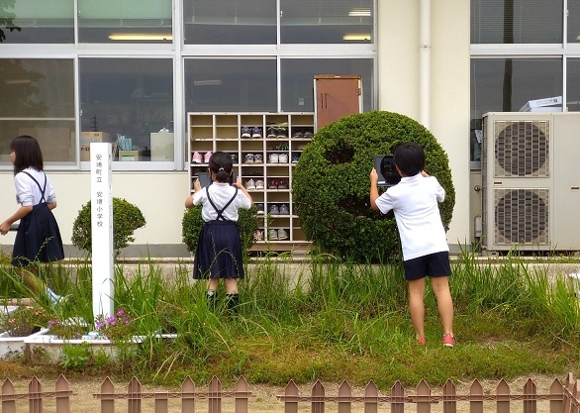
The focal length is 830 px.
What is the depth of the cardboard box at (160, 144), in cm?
1076.6
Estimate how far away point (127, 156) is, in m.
10.73
